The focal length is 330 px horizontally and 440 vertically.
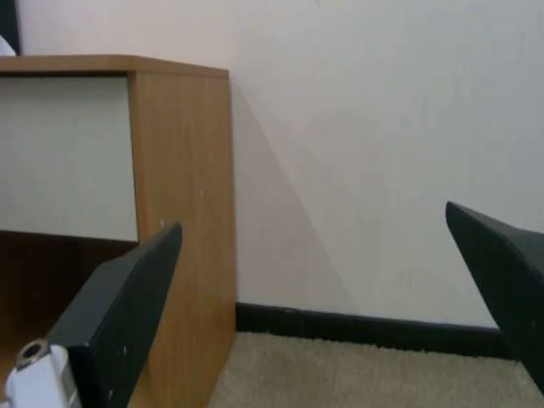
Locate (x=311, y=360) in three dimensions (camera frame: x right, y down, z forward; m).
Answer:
(0.083, 0.242, 0.682)

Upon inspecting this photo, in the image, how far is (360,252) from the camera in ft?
2.255

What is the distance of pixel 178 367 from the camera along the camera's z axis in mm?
492

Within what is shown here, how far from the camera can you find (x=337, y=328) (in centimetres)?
72.2

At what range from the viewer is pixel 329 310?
726mm

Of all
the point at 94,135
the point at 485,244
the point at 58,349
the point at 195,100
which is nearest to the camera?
the point at 58,349

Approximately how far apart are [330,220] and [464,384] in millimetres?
348

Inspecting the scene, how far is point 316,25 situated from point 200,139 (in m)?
0.281

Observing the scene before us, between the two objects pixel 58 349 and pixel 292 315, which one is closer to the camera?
pixel 58 349

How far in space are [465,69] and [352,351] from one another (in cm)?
47.8

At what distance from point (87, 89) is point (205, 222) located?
9.77 inches

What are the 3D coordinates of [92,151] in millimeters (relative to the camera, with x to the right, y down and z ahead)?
(-210, -47, 393)

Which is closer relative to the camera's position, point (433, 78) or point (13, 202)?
point (13, 202)

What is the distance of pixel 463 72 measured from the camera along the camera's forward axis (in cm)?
58.5

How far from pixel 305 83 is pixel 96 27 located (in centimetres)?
46.0

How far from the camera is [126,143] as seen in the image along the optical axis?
38.5 cm

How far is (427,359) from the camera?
67.5cm

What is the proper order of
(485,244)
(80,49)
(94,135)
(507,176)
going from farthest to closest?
(80,49)
(507,176)
(94,135)
(485,244)

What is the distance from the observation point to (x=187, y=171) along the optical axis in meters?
0.497

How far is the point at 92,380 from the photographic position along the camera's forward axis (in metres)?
0.079

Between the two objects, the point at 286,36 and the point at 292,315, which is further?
the point at 292,315

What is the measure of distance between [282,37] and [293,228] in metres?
0.294

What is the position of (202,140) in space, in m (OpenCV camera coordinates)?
(-0.114, -0.079, 0.551)
